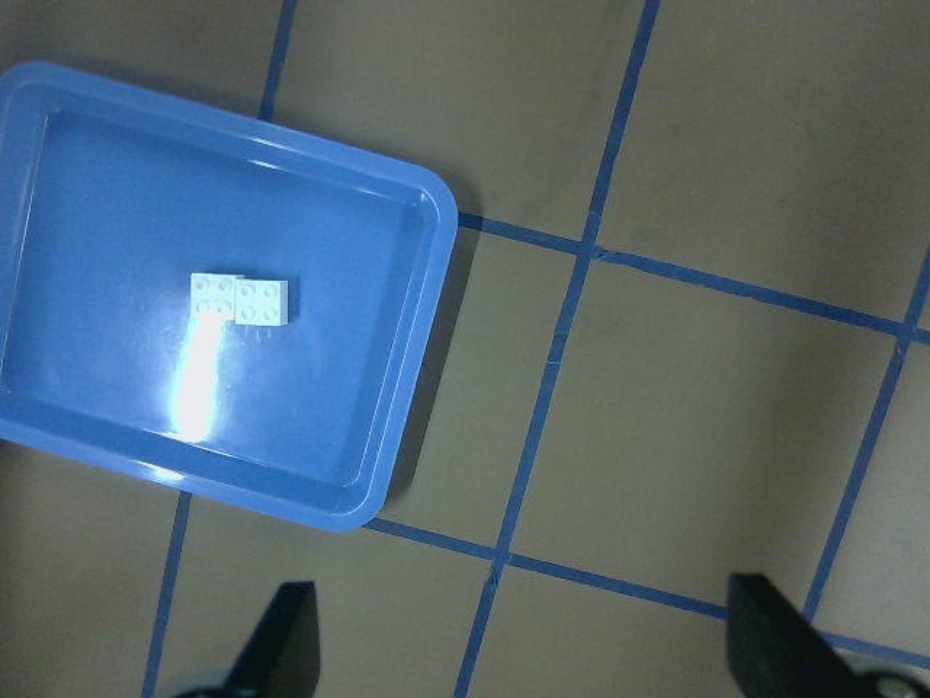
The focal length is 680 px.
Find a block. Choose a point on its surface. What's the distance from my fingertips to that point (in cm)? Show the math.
Where the fingertips would meet: at (517, 592), depth ≈ 16.0 cm
Block: at (259, 298), depth ≈ 47.6 cm
Ahead = object depth − fingertip depth = 47.6 − 16.0 = 31.6 cm
Right of the fingertips ≈ -15.9 cm
Down from the fingertips ≈ -9.3 cm
Straight-line distance = √(ahead² + right² + down²) = √(31.6² + (-15.9)² + (-9.3)²) = 36.6 cm
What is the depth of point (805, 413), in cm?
49.3
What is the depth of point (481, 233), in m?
0.485
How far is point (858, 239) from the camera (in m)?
0.475
